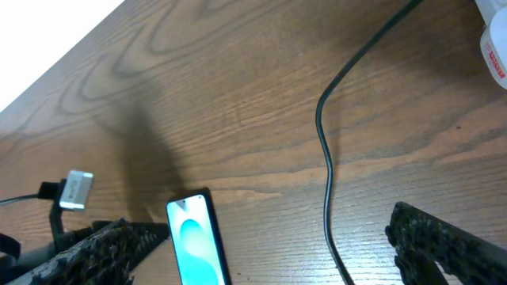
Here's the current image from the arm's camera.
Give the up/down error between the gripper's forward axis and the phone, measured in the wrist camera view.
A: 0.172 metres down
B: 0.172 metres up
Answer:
A: 0.172 metres down
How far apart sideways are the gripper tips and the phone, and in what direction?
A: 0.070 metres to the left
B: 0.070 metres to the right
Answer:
A: 0.070 metres to the left
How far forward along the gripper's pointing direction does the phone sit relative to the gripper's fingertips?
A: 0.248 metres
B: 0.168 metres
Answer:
B: 0.168 metres
